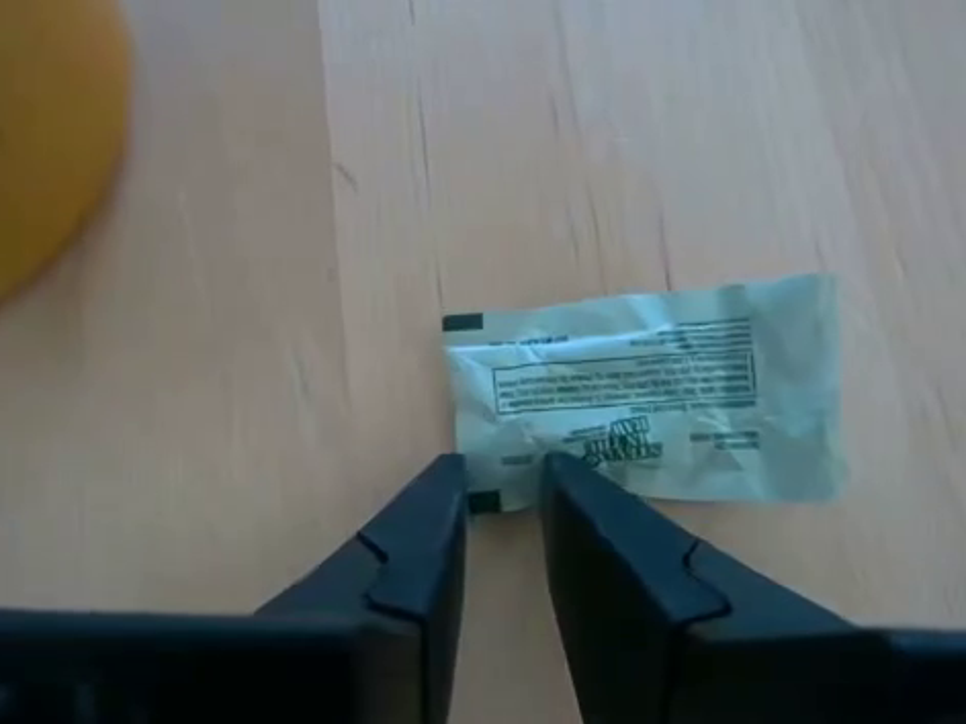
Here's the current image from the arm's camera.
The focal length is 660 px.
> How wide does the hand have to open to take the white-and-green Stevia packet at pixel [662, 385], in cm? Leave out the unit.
3.2
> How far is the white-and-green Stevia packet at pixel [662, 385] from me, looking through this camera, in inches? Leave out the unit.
4.1
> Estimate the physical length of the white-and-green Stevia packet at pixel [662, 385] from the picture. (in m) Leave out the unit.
0.060
